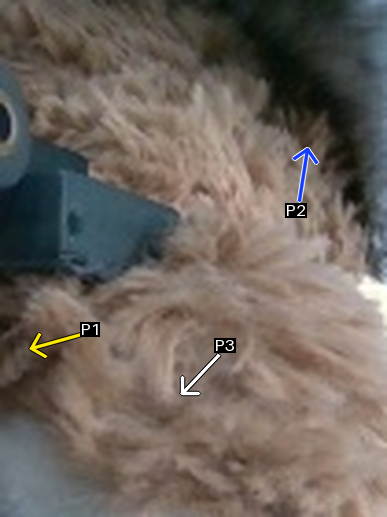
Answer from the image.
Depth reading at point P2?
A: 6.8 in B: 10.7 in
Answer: A
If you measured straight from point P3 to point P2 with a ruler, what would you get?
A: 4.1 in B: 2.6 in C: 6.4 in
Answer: A
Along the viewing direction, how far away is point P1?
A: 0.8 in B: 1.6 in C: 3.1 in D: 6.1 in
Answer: C
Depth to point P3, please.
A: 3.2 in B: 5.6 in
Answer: A
